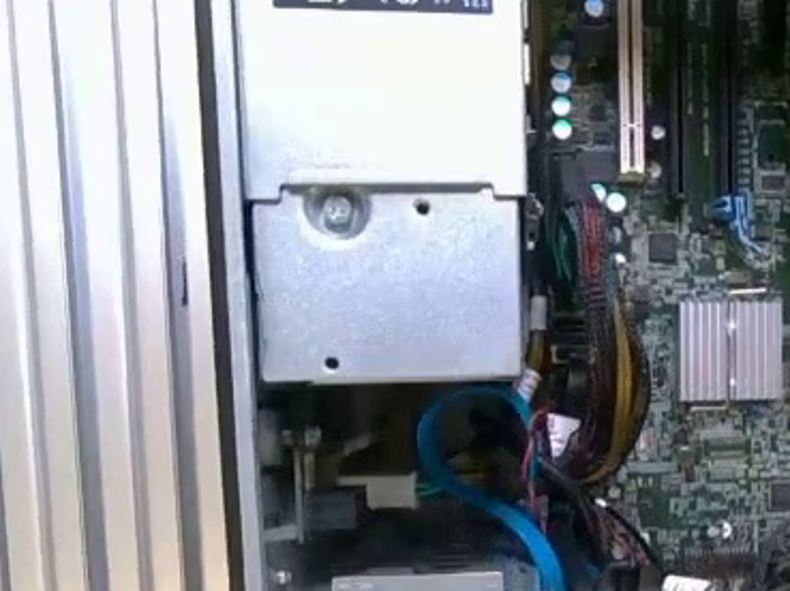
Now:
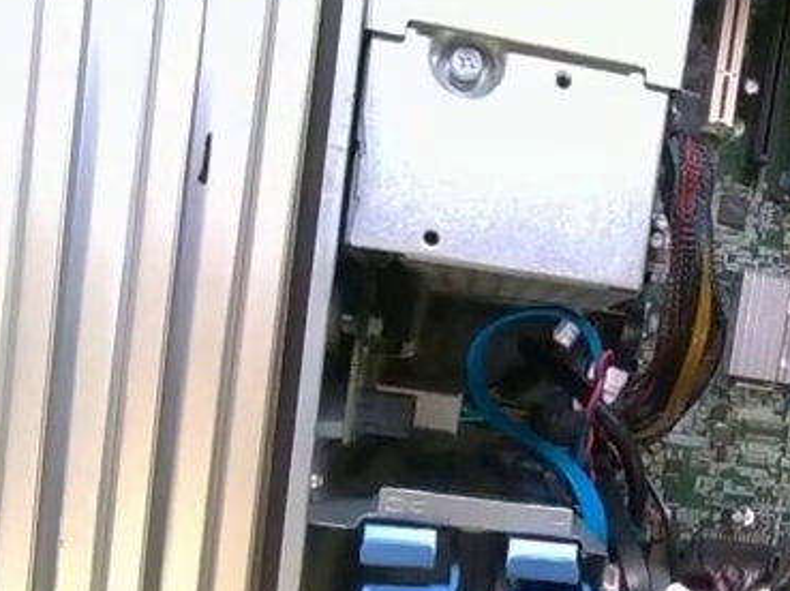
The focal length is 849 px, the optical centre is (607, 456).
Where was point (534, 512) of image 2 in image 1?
[468, 579]
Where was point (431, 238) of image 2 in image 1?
[332, 363]
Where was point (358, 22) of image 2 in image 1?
[237, 194]
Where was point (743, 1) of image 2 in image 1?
[635, 55]
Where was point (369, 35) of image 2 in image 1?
[249, 203]
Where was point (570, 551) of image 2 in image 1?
out of view
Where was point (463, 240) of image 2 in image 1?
[359, 360]
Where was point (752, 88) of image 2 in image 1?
[658, 134]
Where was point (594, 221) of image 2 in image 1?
[469, 324]
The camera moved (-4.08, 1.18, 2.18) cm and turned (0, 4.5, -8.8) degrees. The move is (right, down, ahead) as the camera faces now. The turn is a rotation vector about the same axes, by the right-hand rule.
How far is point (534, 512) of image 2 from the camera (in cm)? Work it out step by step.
Match in image 1: (468, 579)
Lens distortion: small
Corrected for the turn = (468, 579) rotated by (0, -4.5, 8.8) degrees = (381, 553)
Parallax in x = 381 - 534 = -153 px
Pixels from centre = 381 - 607 = -226 px
Depth = (focal length * move right - pixels from centre * move ahead) / parallax = (849 * (-4.08) - (-226) * 2.18) / (-153) = (-3463.92 - (-492.68)) / (-153) = -2971.24 / (-153) = 19.4 cm
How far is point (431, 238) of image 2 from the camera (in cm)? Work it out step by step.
Match in image 1: (332, 363)
Lens distortion: small
Corrected for the turn = (332, 363) rotated by (0, -4.5, 8.8) degrees = (275, 313)
Parallax in x = 275 - 431 = -156 px
Pixels from centre = 275 - 607 = -332 px
Depth = (focal length * move right - pixels from centre * move ahead) / parallax = (849 * (-4.08) - (-332) * 2.18) / (-156) = (-3463.92 - (-723.76)) / (-156) = -2740.16 / (-156) = 17.6 cm
